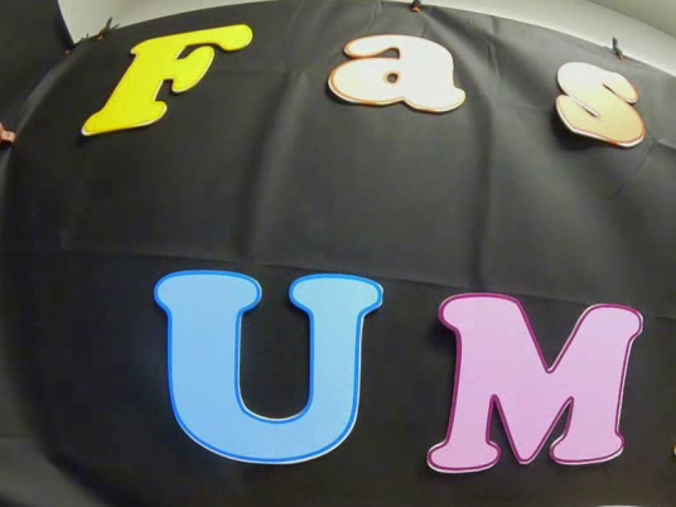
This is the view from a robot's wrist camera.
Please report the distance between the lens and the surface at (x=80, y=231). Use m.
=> About 0.541 metres.
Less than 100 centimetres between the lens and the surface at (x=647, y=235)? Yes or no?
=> Yes.
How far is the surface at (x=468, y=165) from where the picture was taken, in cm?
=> About 52.2 centimetres.
